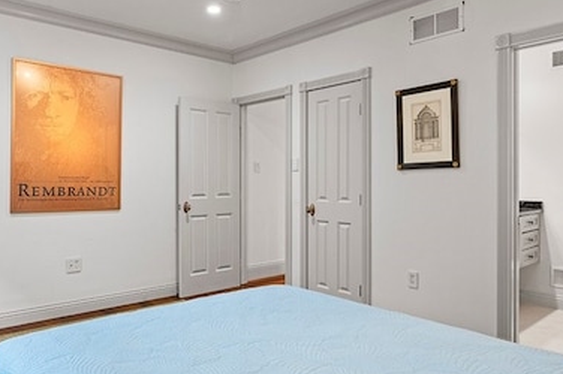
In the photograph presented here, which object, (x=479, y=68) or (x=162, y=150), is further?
(x=162, y=150)

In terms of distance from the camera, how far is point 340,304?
216cm

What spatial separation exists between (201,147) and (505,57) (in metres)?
2.84

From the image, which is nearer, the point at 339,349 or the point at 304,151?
the point at 339,349

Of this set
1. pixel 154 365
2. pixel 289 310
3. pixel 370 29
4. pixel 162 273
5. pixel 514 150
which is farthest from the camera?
pixel 162 273

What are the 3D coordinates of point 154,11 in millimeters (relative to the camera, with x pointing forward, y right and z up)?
(3775, -1061, 1472)

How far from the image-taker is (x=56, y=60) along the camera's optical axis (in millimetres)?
3773

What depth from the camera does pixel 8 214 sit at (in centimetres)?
353

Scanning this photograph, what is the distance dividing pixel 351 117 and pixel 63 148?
2.44 meters

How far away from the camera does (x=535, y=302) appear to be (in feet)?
14.9

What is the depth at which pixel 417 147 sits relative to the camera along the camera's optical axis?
11.6 feet

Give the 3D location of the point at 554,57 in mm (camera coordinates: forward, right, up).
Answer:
(4422, 2490, 1194)

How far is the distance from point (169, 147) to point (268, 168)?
4.58 feet

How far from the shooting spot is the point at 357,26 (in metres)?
3.94

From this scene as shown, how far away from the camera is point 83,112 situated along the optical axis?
390 centimetres

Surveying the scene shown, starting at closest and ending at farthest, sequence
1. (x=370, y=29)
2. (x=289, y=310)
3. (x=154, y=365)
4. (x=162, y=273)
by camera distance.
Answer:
(x=154, y=365) < (x=289, y=310) < (x=370, y=29) < (x=162, y=273)

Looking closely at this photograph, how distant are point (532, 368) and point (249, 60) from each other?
4140mm

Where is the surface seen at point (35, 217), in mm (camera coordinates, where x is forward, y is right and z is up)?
(3676, -2013, -249)

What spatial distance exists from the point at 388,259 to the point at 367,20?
195 cm

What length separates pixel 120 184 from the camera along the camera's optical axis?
13.7ft

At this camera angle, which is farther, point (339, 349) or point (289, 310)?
point (289, 310)

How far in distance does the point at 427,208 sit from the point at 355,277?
894 mm

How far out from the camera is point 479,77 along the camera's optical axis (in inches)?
126
